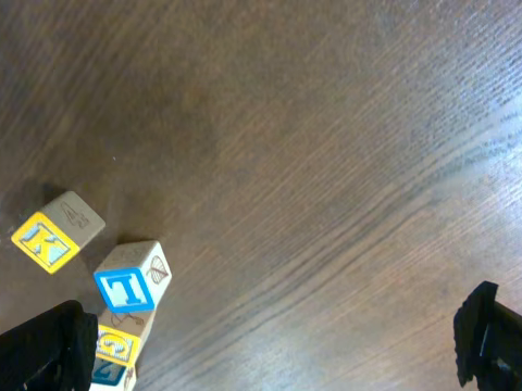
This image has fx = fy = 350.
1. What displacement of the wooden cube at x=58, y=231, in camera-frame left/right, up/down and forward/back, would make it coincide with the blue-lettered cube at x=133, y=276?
3.9 cm to the right; 2.6 cm down; 0.8 cm forward
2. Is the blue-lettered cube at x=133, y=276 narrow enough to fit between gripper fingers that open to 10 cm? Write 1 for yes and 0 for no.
1
